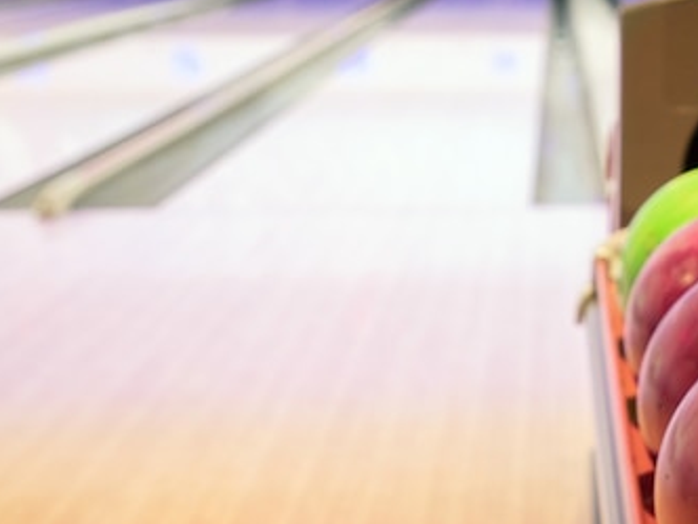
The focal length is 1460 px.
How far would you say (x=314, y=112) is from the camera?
14.4ft

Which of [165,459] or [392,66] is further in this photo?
[392,66]

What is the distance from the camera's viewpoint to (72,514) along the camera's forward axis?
5.75 feet

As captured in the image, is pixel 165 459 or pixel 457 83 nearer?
pixel 165 459

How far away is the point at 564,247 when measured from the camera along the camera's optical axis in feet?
9.20

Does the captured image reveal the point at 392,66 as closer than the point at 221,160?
No

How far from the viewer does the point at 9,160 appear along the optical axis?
3.83 meters

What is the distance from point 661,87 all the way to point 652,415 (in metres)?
0.89

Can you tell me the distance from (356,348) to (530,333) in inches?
11.0

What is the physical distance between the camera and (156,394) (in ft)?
7.00

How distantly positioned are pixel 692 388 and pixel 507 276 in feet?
5.03

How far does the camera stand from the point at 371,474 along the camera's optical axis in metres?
1.82

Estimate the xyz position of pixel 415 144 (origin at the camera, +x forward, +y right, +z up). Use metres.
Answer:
(3.87, 0.18, 0.31)

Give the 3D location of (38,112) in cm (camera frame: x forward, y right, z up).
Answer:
(454, -95, 46)

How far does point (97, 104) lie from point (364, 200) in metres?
1.65

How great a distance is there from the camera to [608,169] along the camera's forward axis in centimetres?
248

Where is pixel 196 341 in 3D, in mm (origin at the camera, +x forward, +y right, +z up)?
(2359, -244, -128)

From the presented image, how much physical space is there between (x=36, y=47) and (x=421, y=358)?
13.4ft

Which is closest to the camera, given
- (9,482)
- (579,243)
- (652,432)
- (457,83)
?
(652,432)

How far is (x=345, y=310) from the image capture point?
2480 mm

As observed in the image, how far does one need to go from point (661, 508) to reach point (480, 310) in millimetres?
1392

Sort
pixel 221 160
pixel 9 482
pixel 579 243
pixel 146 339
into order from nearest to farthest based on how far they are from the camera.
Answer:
1. pixel 9 482
2. pixel 146 339
3. pixel 579 243
4. pixel 221 160

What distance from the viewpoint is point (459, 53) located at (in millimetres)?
5497
